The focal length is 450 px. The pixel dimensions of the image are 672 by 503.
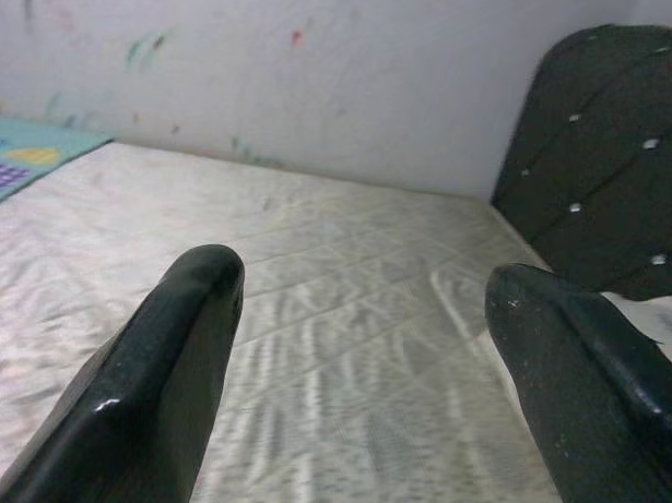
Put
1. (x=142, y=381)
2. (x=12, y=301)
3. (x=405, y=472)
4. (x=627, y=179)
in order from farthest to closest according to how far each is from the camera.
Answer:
(x=627, y=179) > (x=12, y=301) > (x=405, y=472) > (x=142, y=381)

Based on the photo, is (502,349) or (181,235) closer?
(502,349)

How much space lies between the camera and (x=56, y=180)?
0.994 metres

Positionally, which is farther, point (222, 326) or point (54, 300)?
point (54, 300)

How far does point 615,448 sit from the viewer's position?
6.2 cm

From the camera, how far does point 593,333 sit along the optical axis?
0.069 m

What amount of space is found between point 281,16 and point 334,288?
0.794 m

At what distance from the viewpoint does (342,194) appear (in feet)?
4.062

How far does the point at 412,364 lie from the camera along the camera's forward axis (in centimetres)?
66.7

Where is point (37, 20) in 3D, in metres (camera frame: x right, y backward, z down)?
(-0.788, -1.167, -0.612)

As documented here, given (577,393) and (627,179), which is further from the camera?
(627,179)

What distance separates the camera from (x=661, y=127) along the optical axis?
0.788 m

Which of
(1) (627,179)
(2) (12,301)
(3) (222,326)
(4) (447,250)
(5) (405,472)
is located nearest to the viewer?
(3) (222,326)

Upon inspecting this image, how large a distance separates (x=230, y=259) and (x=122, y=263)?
29.64 inches

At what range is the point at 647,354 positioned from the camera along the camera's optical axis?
2.54 inches

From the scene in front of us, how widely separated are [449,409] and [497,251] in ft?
1.902

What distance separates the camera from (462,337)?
2.465ft

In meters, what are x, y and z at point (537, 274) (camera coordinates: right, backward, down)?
(0.040, -0.088, 0.005)

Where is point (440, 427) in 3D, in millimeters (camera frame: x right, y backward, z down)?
(135, -571, 227)

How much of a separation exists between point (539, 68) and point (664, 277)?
2.375 feet

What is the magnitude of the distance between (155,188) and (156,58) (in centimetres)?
41.9

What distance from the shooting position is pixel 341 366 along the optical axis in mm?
635

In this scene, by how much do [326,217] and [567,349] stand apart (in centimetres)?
101.7
